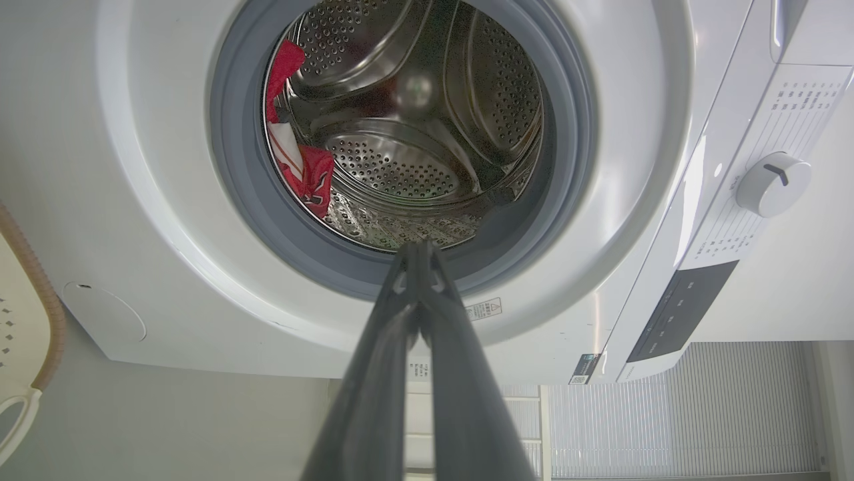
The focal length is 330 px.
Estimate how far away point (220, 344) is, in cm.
43.3
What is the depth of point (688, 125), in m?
0.264
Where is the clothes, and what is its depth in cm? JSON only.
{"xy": [301, 170], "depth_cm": 49.8}
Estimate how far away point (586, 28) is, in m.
0.245
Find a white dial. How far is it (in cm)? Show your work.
Location: (774, 184)
Edges: (758, 215), (789, 154)
Size in the image = √((789 − 758)² + (215 − 154)²) = 68 px
True size ≈ 5.7 cm
Distance = focal length × true size ÷ size in the image = 330 × 5.7 ÷ 68 = 27.7 cm
